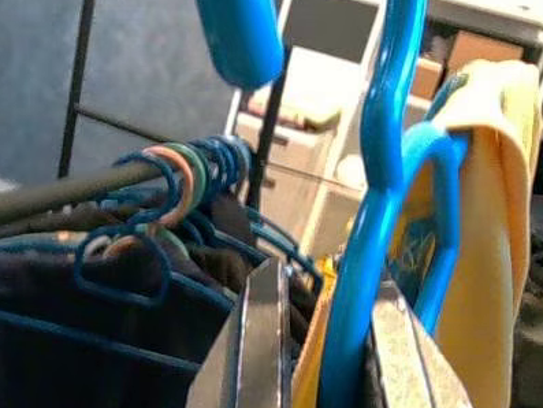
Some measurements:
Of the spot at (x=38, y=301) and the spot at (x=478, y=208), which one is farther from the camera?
spot at (x=38, y=301)
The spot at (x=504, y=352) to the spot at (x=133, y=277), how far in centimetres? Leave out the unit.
35.0
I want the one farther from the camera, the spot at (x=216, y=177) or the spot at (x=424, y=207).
spot at (x=216, y=177)
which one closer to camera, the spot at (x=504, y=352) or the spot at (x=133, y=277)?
spot at (x=504, y=352)
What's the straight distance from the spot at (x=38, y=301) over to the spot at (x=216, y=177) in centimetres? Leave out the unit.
20.0
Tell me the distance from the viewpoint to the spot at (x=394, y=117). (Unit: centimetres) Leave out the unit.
7.7
